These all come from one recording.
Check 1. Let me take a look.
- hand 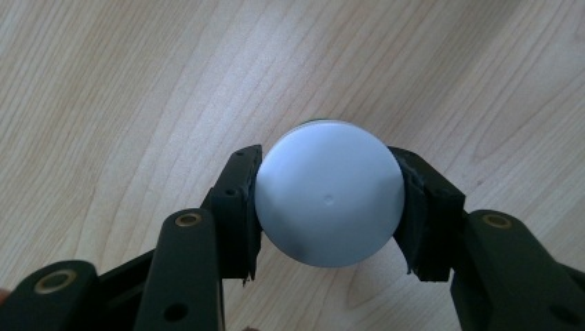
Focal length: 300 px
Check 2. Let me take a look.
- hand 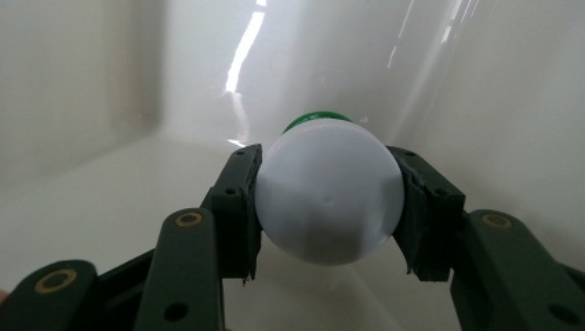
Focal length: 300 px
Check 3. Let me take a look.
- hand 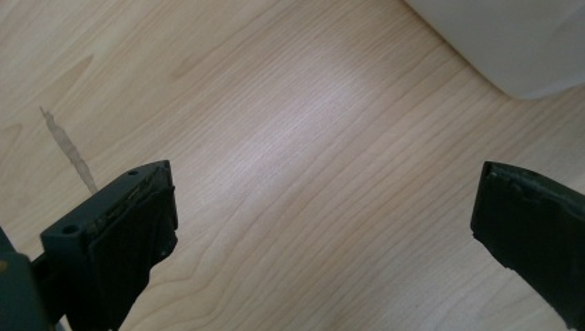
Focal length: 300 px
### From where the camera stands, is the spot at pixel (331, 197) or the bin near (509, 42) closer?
bin near (509, 42)

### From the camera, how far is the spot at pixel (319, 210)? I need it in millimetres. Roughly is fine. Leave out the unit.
176

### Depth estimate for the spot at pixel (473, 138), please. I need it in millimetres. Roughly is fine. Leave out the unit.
165

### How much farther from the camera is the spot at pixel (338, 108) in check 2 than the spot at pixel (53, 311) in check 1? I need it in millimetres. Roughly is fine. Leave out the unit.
104

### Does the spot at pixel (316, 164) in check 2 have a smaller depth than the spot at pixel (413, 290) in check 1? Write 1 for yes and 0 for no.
1

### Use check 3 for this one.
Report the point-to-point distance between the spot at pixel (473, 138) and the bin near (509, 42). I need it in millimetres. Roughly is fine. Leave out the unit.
52

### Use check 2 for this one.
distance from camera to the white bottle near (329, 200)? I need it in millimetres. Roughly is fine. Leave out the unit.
86

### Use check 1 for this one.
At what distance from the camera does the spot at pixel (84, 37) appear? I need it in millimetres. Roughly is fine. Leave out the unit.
130

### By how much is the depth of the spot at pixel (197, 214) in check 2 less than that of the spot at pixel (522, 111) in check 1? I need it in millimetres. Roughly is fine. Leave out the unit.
48

